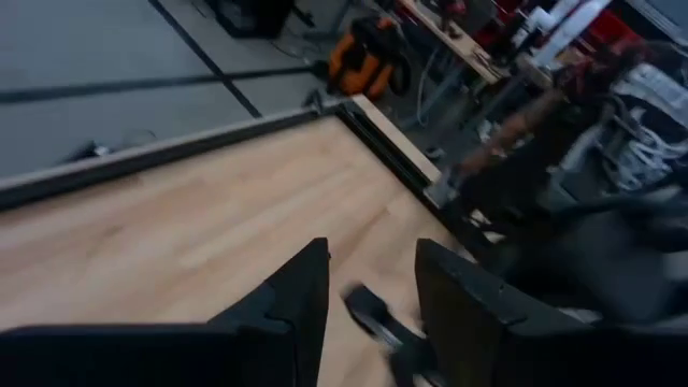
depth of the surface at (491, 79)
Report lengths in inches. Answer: It's about 101.6 in away.
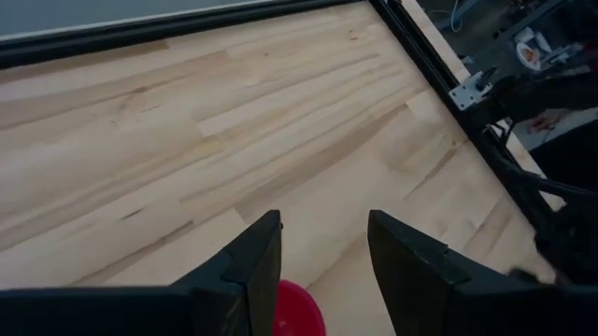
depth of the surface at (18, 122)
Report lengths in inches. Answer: It's about 12.4 in away.
